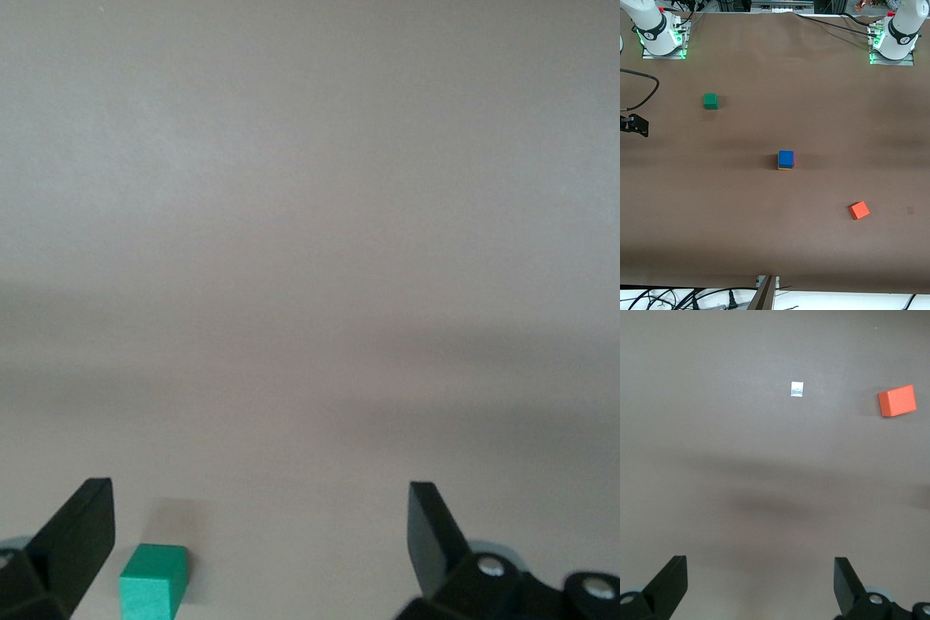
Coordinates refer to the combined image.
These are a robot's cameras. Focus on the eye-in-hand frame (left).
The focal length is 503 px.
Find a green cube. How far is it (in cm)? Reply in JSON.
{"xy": [154, 576], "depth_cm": 46.3}
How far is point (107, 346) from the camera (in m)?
0.474
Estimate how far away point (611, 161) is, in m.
0.419
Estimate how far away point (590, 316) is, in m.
0.441
